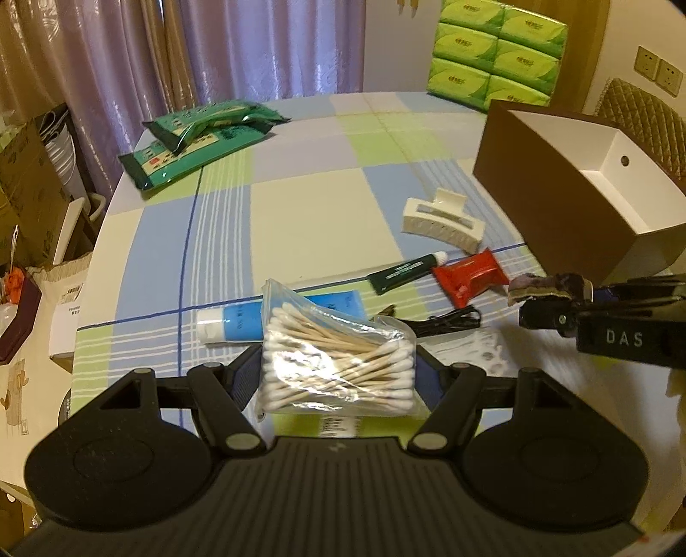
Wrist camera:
At what distance from the camera does the scrunchie located at (547, 285) appear?
A: 0.718 metres B: 0.170 metres C: 0.444 metres D: 0.275 metres
B

distance the point at (461, 181) and the scrunchie located at (547, 285)
A: 0.455 metres B: 0.265 metres
B

i need the depth for the point at (95, 199)
A: 0.615 metres B: 1.201 metres
B

Of the point at (347, 44) and the point at (461, 181), which lies nearer to the camera?
A: the point at (347, 44) B: the point at (461, 181)
B

Tell me which of the point at (117, 202) and the point at (260, 65) sits nearer to the lens.
A: the point at (260, 65) B: the point at (117, 202)
B

Measure how far the point at (441, 220) and the point at (117, 202) are from each other.
A: 0.136 metres B: 0.239 metres C: 0.738 metres D: 0.419 metres
D

distance from camera to the point at (441, 220)?
A: 0.306 metres B: 0.174 metres
A

Kindly provide the distance between the point at (98, 239) and the point at (347, 44).
A: 1.329 metres B: 0.868 metres
A

